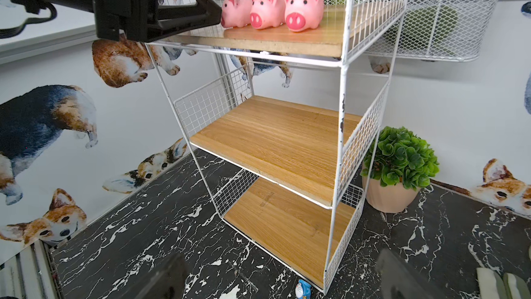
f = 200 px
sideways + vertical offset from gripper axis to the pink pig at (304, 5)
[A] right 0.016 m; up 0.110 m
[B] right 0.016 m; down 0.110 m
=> A
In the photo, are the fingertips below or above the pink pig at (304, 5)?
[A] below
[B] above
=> A
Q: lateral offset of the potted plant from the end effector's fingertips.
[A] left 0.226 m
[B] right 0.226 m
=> B
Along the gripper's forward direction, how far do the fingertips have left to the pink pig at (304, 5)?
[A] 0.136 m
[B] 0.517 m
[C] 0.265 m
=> A
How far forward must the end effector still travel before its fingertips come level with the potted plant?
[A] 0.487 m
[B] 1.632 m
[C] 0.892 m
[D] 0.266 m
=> D
